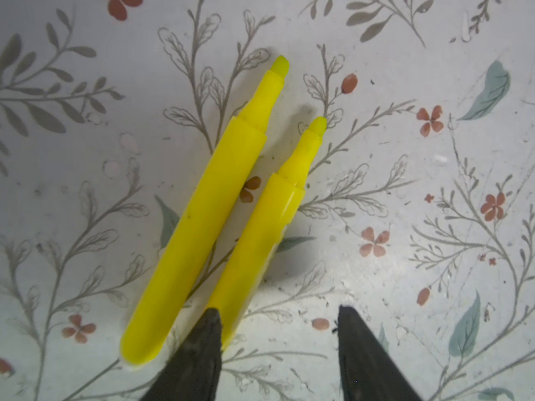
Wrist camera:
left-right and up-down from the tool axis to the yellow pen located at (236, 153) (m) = 0.018 left and 0.050 up
